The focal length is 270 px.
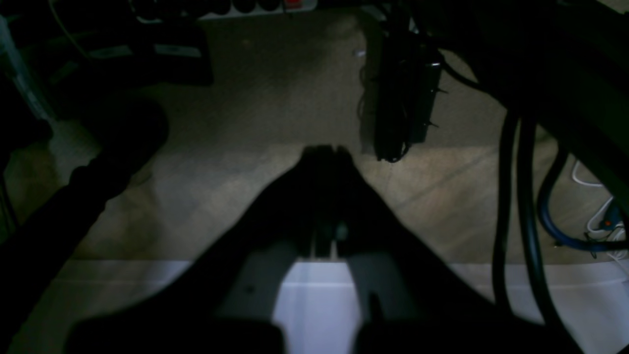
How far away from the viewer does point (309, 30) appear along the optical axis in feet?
1.75

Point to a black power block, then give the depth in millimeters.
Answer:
(403, 109), 563 millimeters

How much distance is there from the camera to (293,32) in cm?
53.5

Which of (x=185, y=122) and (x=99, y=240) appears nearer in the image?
(x=185, y=122)

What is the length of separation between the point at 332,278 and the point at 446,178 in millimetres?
633

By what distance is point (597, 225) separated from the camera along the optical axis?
885 mm

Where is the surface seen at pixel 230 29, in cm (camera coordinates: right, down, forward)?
(-18.1, -30.4, 53.8)

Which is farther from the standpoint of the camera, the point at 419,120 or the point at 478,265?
the point at 478,265

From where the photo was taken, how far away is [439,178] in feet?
2.51

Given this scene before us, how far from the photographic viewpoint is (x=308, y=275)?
3.737 ft

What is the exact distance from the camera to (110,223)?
1006 mm

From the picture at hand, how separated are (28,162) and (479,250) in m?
1.53

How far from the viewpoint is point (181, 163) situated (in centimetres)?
78.5

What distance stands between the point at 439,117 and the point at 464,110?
5.8 cm

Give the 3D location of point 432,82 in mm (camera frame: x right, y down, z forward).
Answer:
(217, -188, 515)

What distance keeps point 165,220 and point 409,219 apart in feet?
2.82

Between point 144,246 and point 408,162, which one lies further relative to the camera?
point 144,246

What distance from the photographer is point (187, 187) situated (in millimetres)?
847
